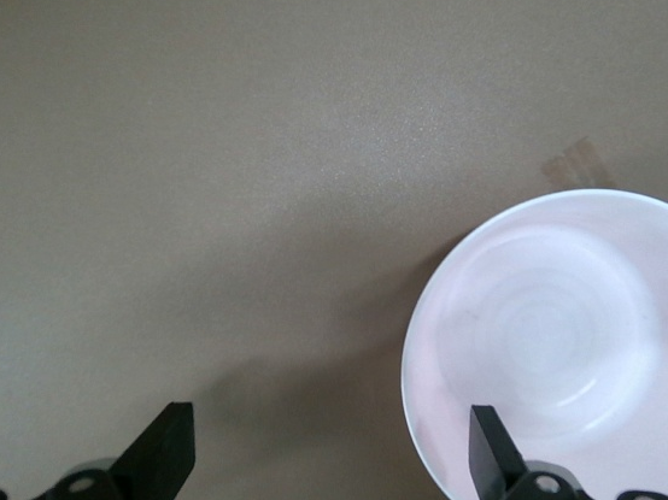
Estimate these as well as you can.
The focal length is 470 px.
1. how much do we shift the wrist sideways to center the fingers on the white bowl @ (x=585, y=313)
Right: 9.8 cm
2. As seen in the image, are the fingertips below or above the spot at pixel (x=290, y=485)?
Above
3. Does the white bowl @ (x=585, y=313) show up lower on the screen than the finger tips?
No
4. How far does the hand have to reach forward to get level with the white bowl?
2.2 cm
